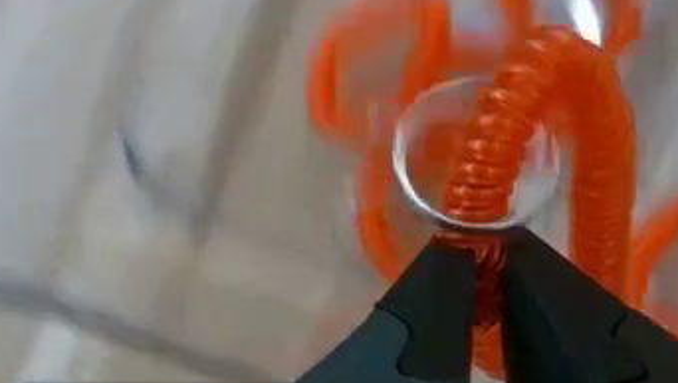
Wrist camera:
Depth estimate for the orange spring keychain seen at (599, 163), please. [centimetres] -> 11.0 centimetres
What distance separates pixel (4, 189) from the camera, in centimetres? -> 25.4 centimetres
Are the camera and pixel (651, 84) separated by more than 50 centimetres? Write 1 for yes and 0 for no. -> 0
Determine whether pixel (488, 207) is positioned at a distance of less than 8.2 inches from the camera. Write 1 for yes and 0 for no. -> 1
